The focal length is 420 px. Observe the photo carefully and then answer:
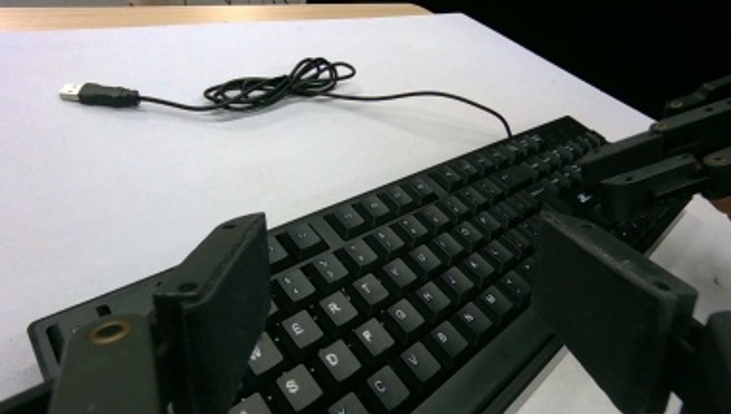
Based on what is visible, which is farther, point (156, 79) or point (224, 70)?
point (224, 70)

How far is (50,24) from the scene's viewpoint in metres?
0.362

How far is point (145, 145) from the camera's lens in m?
0.259

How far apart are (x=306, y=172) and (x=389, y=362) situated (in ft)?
0.470

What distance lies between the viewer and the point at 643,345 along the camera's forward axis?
6.9cm

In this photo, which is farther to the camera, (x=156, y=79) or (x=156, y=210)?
(x=156, y=79)

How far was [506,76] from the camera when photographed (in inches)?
19.42

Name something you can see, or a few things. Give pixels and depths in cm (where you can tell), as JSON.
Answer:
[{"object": "letter keys", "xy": [401, 314], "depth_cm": 18.4}, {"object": "cable", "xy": [279, 81]}]

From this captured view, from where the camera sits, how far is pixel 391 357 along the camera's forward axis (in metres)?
0.175

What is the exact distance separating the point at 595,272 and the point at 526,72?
502 millimetres

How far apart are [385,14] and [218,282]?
24.86 inches

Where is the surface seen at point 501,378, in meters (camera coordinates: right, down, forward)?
(0.058, 0.073, 0.176)

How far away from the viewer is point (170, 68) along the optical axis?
332 millimetres

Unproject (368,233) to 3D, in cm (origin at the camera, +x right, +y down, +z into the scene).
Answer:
(0.2, 1.4, 21.9)

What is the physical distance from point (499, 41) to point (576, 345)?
0.591 metres

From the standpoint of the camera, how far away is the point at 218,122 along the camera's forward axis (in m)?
0.294

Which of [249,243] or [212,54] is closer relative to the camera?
[249,243]

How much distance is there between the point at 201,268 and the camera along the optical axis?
0.241ft
